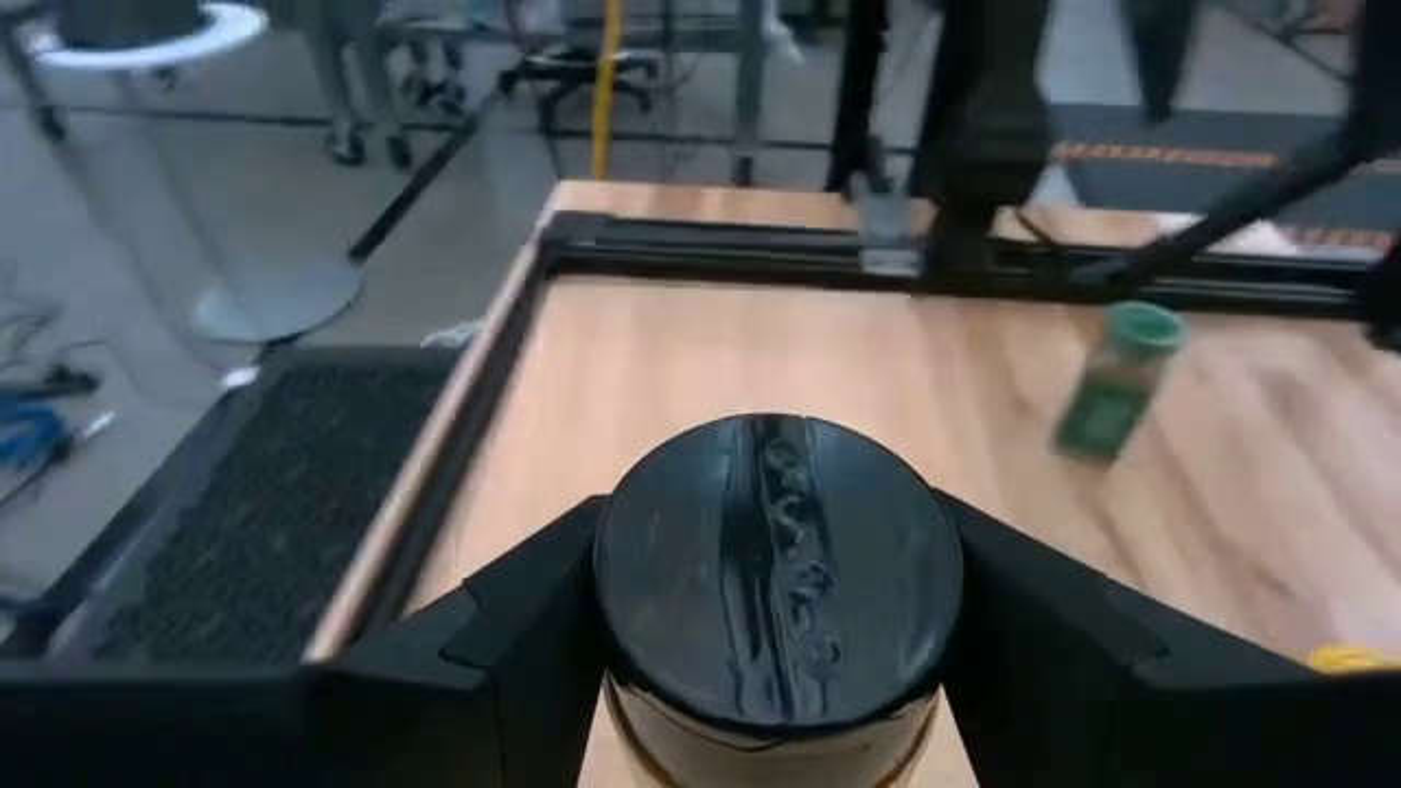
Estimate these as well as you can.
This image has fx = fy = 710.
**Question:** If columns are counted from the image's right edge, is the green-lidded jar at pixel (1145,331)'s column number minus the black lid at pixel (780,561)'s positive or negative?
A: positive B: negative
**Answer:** B

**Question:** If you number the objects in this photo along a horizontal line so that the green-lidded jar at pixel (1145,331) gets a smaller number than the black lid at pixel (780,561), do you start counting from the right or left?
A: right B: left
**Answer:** A

